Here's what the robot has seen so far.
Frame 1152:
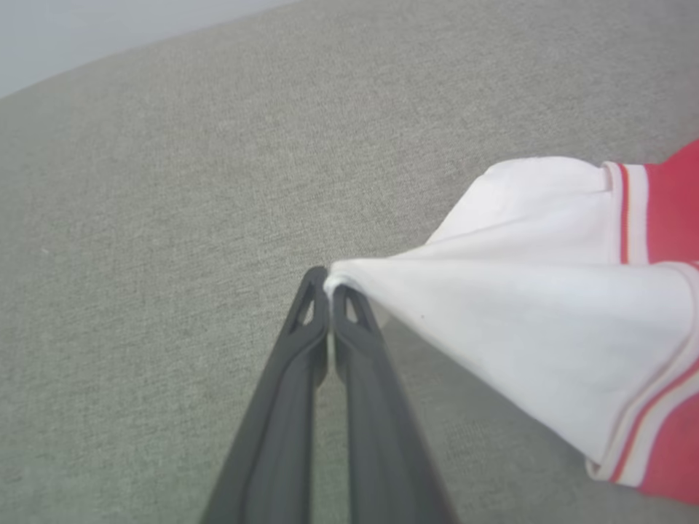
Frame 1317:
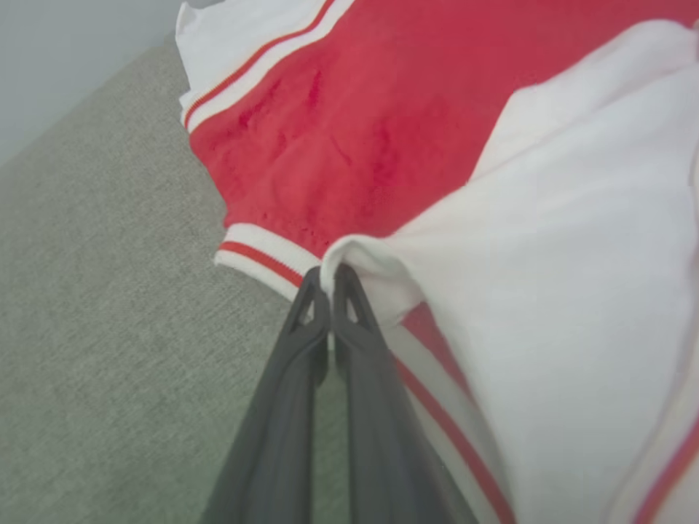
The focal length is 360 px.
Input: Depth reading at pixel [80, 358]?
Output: Approximately 0.139 m.
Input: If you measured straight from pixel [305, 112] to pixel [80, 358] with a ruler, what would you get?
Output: Approximately 0.139 m.
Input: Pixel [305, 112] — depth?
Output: Approximately 0.162 m.
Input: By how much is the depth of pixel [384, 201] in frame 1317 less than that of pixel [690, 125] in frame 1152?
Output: 0.039 m.
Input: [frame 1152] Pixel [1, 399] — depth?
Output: Approximately 0.158 m.
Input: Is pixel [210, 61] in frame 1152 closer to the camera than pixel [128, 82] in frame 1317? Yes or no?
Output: No.
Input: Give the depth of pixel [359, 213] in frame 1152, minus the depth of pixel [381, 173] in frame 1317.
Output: 0.036 m.
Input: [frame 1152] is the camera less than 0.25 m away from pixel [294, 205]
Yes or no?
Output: Yes.
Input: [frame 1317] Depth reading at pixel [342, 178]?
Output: Approximately 0.139 m.
